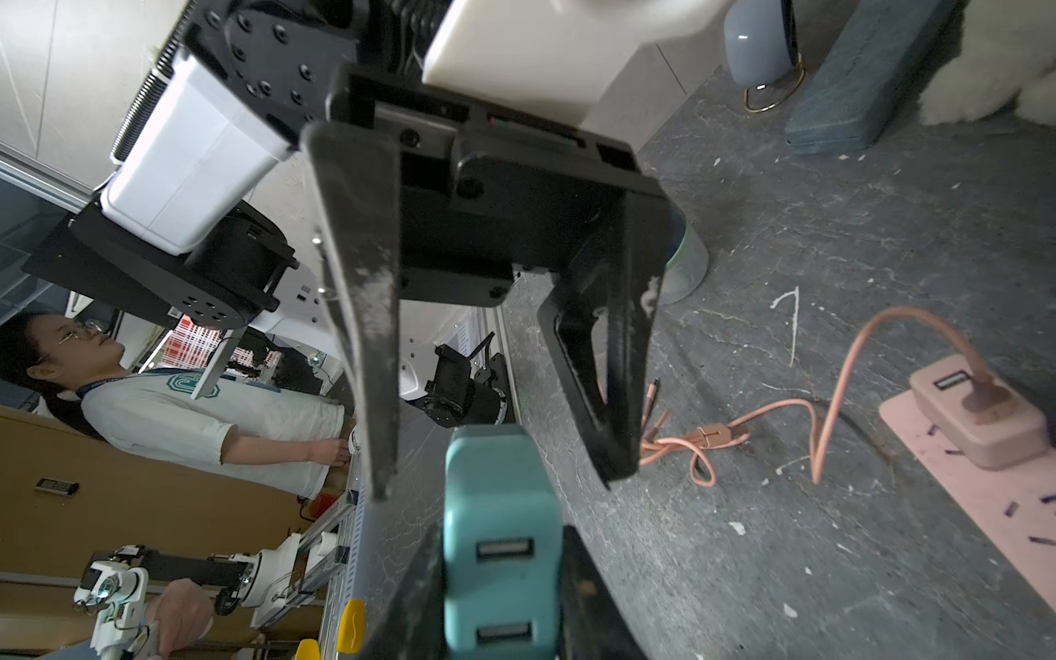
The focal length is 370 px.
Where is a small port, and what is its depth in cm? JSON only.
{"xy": [511, 548], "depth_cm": 8.0}
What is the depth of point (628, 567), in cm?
33.5
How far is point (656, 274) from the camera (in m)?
0.122
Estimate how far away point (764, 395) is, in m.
0.309
